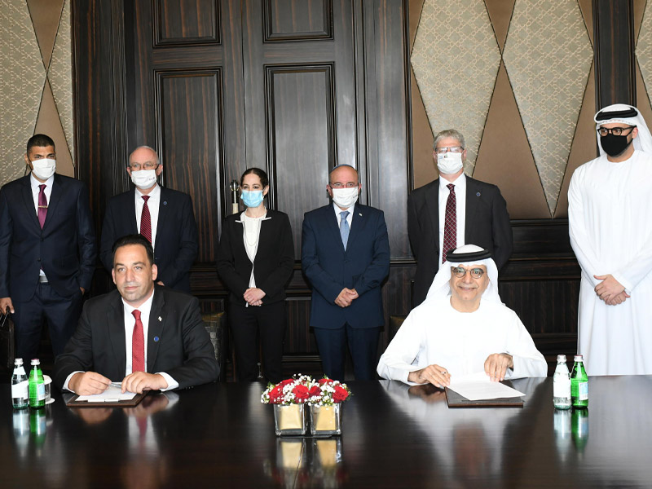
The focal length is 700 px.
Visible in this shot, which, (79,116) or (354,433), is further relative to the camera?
(79,116)

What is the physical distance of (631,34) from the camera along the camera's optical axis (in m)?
5.43

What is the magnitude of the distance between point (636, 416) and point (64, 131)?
4935 millimetres

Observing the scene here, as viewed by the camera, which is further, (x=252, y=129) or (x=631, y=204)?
(x=252, y=129)

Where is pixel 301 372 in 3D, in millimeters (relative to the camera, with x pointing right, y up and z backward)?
(-194, -1030, -5672)

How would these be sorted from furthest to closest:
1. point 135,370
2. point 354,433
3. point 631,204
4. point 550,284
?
point 550,284
point 631,204
point 135,370
point 354,433

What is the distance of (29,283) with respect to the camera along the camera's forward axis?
15.1 feet

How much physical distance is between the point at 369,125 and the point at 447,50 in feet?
2.82

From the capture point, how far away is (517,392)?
8.11 ft

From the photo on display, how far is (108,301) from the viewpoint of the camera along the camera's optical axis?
3035 millimetres

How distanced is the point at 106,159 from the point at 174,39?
3.66 ft

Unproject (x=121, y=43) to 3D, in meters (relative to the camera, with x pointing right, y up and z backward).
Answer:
(-1.63, 1.60, -5.60)

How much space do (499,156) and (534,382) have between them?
3255mm

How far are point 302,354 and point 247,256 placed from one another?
4.47 feet

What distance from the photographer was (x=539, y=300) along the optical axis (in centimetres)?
550

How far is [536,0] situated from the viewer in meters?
5.53

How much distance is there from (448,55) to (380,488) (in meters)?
4.53

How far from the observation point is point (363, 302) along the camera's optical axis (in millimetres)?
4496

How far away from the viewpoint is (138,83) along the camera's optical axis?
570cm

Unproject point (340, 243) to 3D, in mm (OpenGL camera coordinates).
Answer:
(93, 8, -4562)

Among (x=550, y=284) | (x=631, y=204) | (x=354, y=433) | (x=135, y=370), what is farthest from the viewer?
(x=550, y=284)

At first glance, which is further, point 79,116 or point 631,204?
point 79,116

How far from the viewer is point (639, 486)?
1625mm
